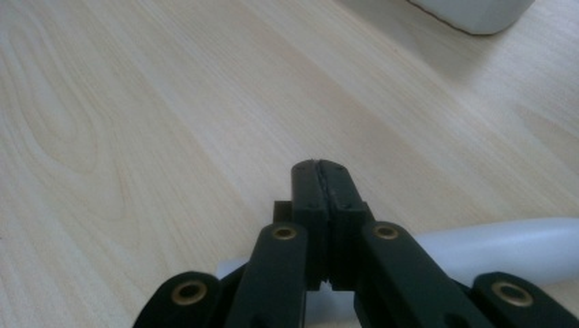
Q: ok so the spot at pixel 369,263 and the white handle at 507,249, which one is further away from the camera in this shot
Not visible? Then just say "absent".
A: the white handle at 507,249
